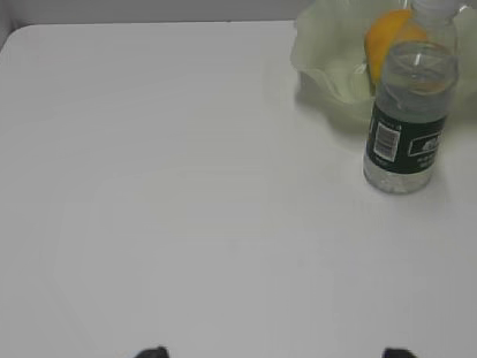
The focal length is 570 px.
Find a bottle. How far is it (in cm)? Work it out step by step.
Position in the image: (415, 93)
Edges: (382, 75), (453, 94)
Apparent span = sqrt((453 - 382)**2 + (94 - 75)**2) = 73 px
Real span ~ 5.4 cm
Depth = focal length * real span / apparent span = 570 * 5.4 / 73 = 42.2 cm
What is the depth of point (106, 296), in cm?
41.7
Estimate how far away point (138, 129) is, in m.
0.550
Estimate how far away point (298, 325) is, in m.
0.398
